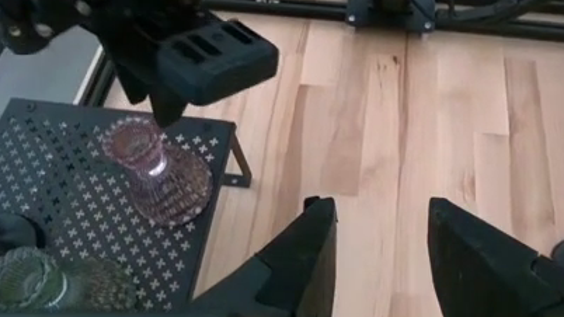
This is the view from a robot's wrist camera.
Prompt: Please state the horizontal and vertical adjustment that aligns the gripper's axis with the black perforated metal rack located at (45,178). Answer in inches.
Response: left 10.7 inches / down 4.3 inches

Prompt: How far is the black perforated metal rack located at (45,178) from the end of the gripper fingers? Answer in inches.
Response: 15.5 inches

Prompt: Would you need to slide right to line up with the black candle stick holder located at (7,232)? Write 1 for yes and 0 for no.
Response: 0

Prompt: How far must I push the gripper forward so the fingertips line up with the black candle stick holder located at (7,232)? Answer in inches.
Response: 8.4 inches

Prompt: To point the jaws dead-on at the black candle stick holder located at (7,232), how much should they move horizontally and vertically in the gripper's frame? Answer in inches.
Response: left 10.9 inches / down 5.2 inches

